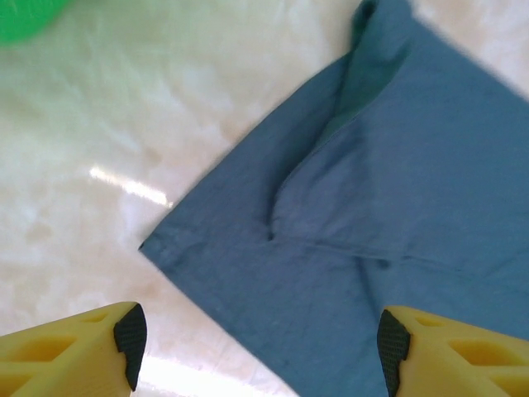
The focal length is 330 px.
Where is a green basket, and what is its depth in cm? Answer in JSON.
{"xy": [22, 16], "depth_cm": 17.4}
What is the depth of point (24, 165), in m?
0.185
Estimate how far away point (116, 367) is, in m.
0.078
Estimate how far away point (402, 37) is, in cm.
22.8
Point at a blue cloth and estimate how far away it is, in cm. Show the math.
Pixel: (377, 193)
Edge pixels: (267, 364), (514, 94)
Apparent size = √((514 - 267)² + (364 - 94)²) = 366 px
Real size ≈ 27.4 cm
Depth = focal length · real size / apparent size = 330 · 27.4 / 366 = 24.7 cm
